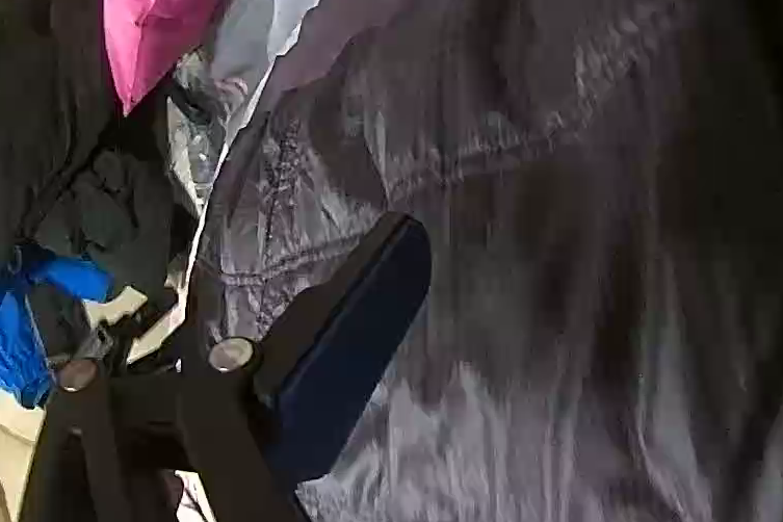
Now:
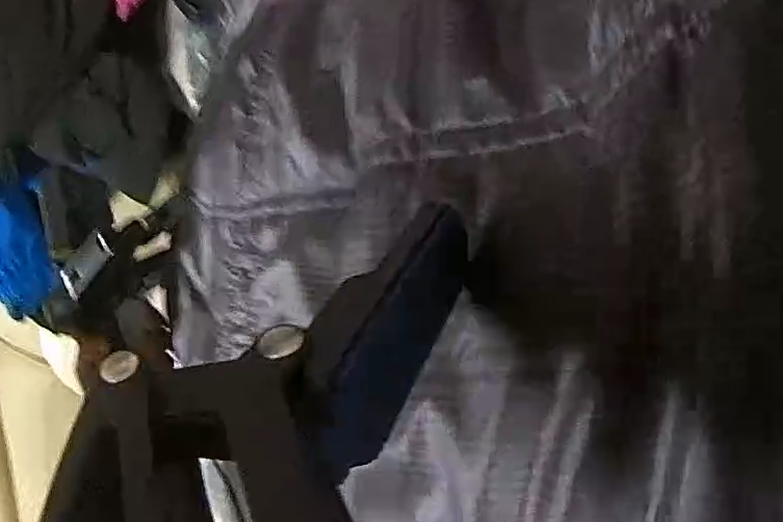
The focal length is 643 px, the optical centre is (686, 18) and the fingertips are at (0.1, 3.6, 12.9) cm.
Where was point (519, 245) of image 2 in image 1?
[526, 237]
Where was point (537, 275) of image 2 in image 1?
[541, 259]
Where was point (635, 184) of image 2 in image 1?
[615, 176]
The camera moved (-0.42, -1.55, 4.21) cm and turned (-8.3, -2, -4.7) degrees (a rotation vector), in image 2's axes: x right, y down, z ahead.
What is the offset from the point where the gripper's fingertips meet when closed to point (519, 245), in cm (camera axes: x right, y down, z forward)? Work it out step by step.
Same point in image 1: (526, 237)
Lens distortion: noticeable, but triangulation still works here
Corrected for the turn = (526, 237) rotated by (8.3, 2, 4.7) degrees = (542, 124)
Disparity in y = 124 - 245 = -121 px
Pixels from centre = 124 - 18 = 106 px
Depth = (focal length * move down - pixels from centre * move ahead) / disparity = (643 * (-1.55) - 106 * 4.21) / (-121) = (-996.65 - 446.26) / (-121) = -1442.91 / (-121) = 11.9 cm
Right of the camera: about -3.3 cm
Down from the camera: about 4.5 cm
From the fingertips = (right, down, depth) - fingertips = (-3.3, 4.5, 11.9) - (0.1, 3.6, 12.9) = (-3.4, 0.9, -1.0) cm
Between the fingers? maybe
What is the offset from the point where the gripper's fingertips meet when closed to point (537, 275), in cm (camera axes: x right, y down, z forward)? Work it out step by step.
Same point in image 1: (541, 259)
Lens distortion: noticeable, but triangulation still works here
Corrected for the turn = (541, 259) rotated by (8.3, 2, 4.7) degrees = (555, 145)
Disparity in y = 145 - 275 = -130 px
Pixels from centre = 145 - 18 = 127 px
Depth = (focal length * move down - pixels from centre * move ahead) / disparity = (643 * (-1.55) - 127 * 4.21) / (-130) = (-996.65 - 534.67) / (-130) = -1531.32 / (-130) = 11.8 cm
Right of the camera: about -3.0 cm
Down from the camera: about 5.1 cm
From the fingertips = (right, down, depth) - fingertips = (-3.0, 5.1, 11.8) - (0.1, 3.6, 12.9) = (-3.1, 1.5, -1.1) cm
Between the fingers? maybe
